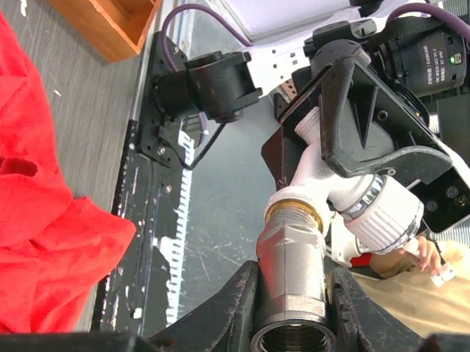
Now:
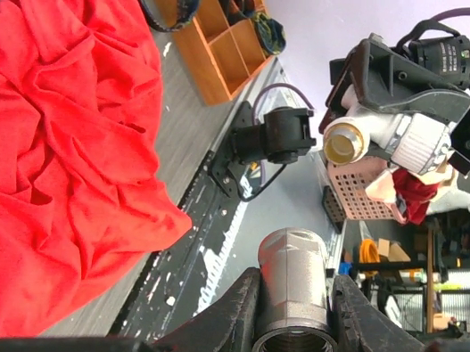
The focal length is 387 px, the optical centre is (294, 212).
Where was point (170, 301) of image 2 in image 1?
[137, 314]
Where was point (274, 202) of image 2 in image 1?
[225, 146]
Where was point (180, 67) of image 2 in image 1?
[54, 22]
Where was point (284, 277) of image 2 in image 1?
moved
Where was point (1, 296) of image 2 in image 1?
out of view
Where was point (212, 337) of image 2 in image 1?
on the gripper
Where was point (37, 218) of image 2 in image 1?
out of view
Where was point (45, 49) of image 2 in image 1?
out of view
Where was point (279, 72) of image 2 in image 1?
out of view
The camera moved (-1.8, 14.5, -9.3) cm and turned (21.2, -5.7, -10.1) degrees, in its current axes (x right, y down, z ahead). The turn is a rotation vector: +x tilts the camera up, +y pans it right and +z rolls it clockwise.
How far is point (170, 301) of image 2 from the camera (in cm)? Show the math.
In image 1: (137, 314)
Lens distortion: small
Without the rotation = (137, 314) rotated by (-21.2, 5.7, 10.1) degrees = (127, 451)
Disparity in y = 451 − 301 = 150 px
Pixels from centre = 451 − 212 = 239 px
Depth = (focal length × move down − pixels from centre × move ahead) / disparity = (387 × 14.5 − 239 × (-9.3)) / 150 = (5611.5 − (-2222.7)) / 150 = 7834.2 / 150 = 52.2 cm
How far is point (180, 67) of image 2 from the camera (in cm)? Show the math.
In image 1: (54, 22)
Lens distortion: small
Without the rotation = (54, 22) rotated by (-21.2, 5.7, 10.1) degrees = (146, 154)
Disparity in y = 154 − 67 = 87 px
Pixels from centre = 154 − 212 = -58 px
Depth = (focal length × move down − pixels from centre × move ahead) / disparity = (387 × 14.5 − (-58) × (-9.3)) / 87 = (5611.5 − 539.4) / 87 = 5072.1 / 87 = 58.3 cm
